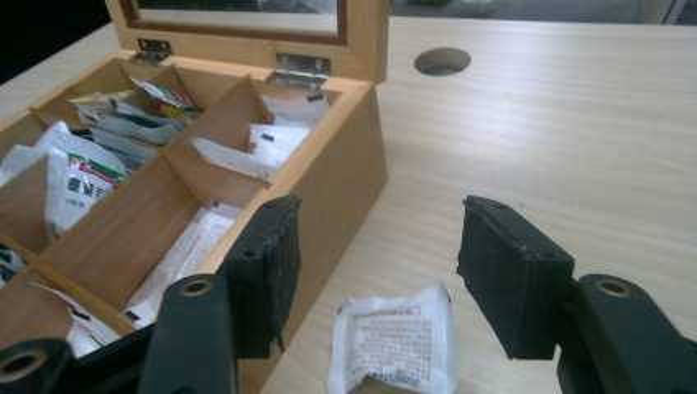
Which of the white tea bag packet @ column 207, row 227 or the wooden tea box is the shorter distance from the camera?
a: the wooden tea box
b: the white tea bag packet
b
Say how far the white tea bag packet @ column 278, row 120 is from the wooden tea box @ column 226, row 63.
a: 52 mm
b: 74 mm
a
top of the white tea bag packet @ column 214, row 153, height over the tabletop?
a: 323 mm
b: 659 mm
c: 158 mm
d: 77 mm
d
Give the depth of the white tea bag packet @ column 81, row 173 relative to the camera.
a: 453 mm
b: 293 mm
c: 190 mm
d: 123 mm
c
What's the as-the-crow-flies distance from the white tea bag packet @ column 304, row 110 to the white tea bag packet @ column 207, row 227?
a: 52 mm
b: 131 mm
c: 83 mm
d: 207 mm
c
